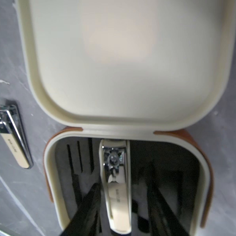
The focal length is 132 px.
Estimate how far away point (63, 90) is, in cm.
9.2
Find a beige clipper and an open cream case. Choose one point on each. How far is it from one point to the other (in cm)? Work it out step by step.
Beige clipper: pixel (119, 204), depth ≈ 9.8 cm
Open cream case: pixel (129, 61), depth ≈ 7.9 cm
Difference in the image plane ≈ 9.1 cm
Depth difference = 9.8 - 7.9 = 1.9 cm
Total distance = √(difference in the image plane² + depth difference²) = √(9.1² + 1.9²) = 9.3 cm
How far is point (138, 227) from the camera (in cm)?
10.8
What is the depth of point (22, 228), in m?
0.157
